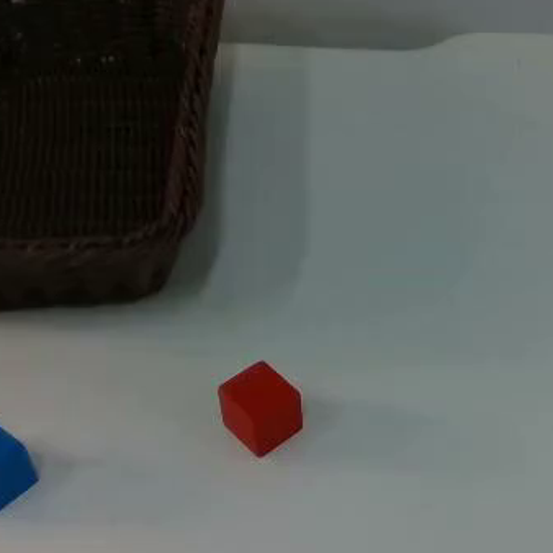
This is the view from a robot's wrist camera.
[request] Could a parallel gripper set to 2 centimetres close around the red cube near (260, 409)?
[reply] Nope.
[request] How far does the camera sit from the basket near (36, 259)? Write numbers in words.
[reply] Fifty centimetres.
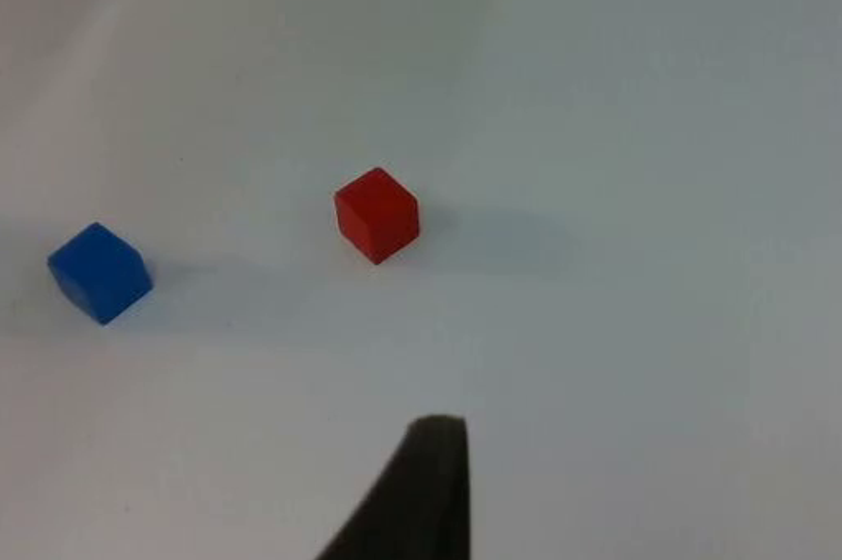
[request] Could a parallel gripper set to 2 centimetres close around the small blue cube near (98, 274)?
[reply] Nope.
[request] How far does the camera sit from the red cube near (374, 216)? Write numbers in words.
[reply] Forty-seven centimetres.
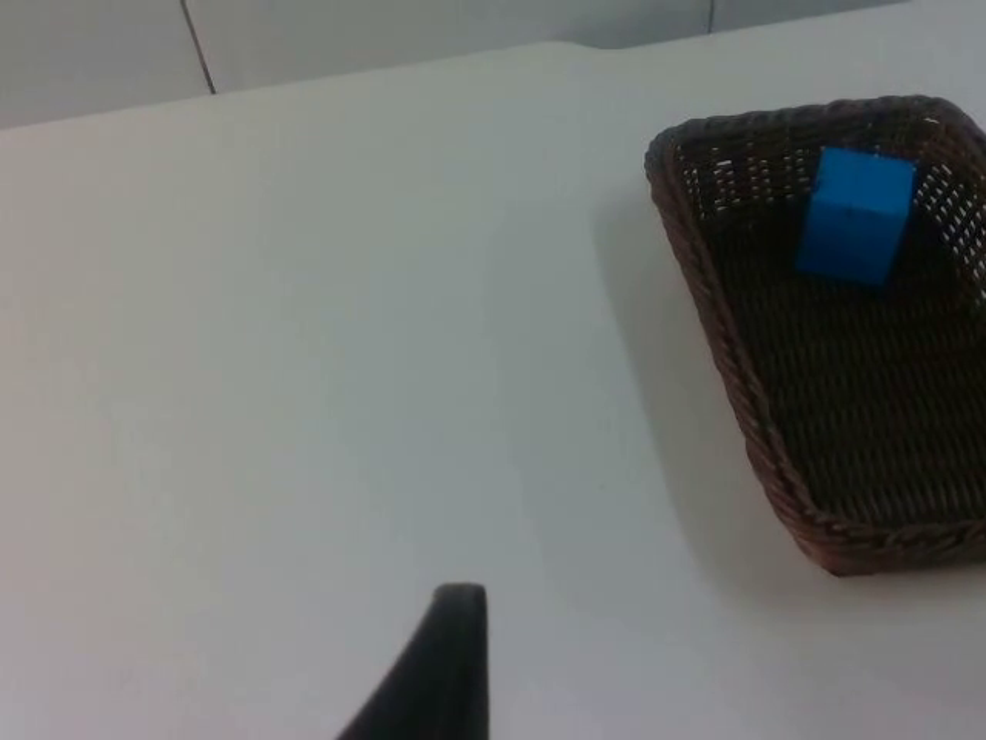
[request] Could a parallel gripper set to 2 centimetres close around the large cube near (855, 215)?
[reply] Nope.
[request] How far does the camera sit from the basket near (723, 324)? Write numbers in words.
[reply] Forty-five centimetres.
